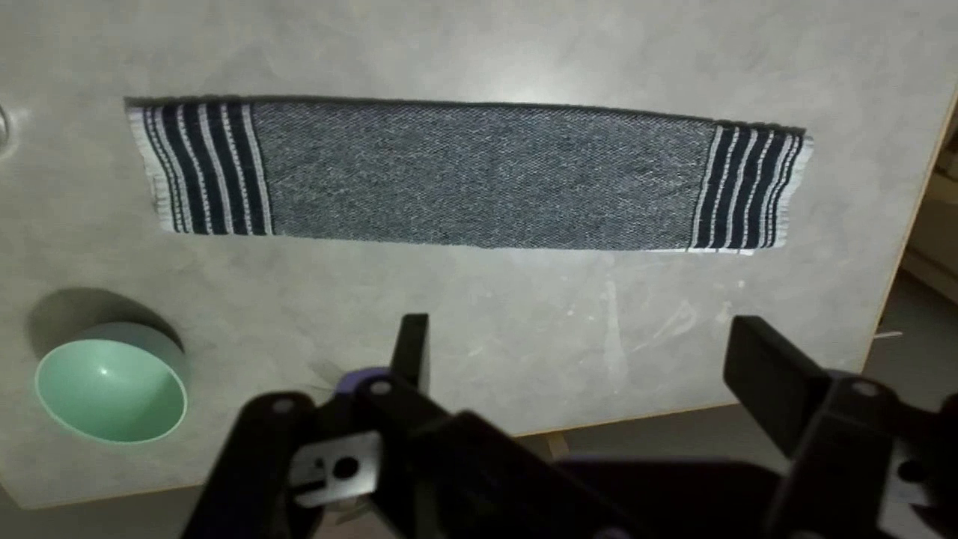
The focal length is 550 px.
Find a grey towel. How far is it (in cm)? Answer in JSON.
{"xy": [374, 171], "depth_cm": 55.6}
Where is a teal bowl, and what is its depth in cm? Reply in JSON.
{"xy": [111, 390], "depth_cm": 65.5}
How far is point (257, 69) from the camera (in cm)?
51.7
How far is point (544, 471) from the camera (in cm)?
8.4
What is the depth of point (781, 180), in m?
0.61
